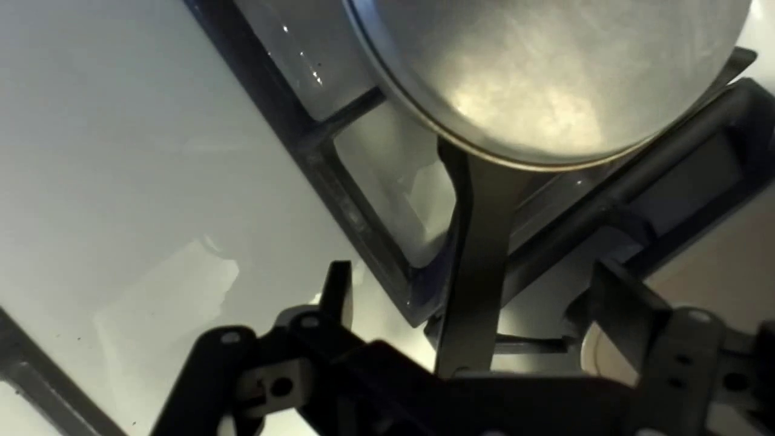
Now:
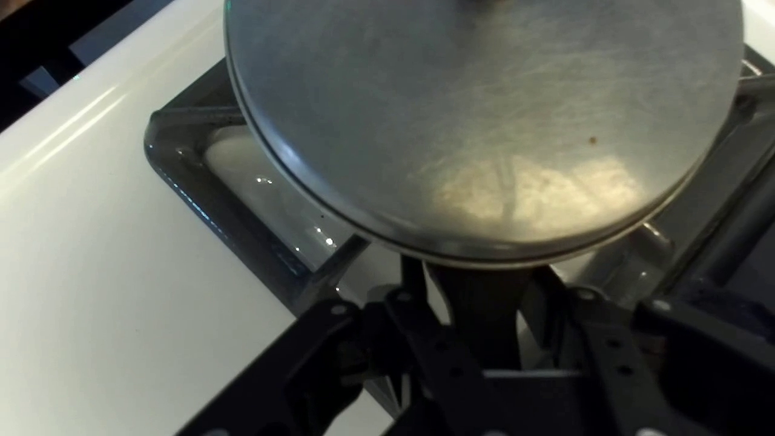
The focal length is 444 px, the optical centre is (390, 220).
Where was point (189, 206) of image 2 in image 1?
[196, 18]
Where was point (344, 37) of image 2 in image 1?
out of view
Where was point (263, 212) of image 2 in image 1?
[271, 46]
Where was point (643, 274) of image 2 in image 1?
[578, 183]
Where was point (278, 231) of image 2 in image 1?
[285, 70]
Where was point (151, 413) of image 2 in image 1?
[142, 214]
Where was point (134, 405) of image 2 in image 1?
[125, 203]
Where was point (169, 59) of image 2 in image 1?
out of view
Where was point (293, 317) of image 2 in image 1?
[288, 155]
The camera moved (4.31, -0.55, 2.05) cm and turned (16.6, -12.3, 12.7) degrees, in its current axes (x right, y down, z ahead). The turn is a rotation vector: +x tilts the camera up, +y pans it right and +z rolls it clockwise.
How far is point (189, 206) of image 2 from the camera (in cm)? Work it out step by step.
Match in image 1: (196, 18)
Lens distortion: small
Without the rotation = (196, 18) rotated by (-16.6, 12.3, -12.7) degrees = (290, 197)
Disparity in x = 290 − 189 = 101 px
Pixels from centre = 290 − 390 = -100 px
Depth = (focal length × move right − pixels from centre × move ahead) ÷ disparity = (444 × 4.31 − (-100) × 2.05) ÷ 101 = (1913.64 − (-205)) ÷ 101 = 2118.64 ÷ 101 = 21.0 cm
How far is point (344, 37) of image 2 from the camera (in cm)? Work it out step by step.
Match in image 1: out of view, so can't triangulate
Depth by eye ≈ 11.6 cm
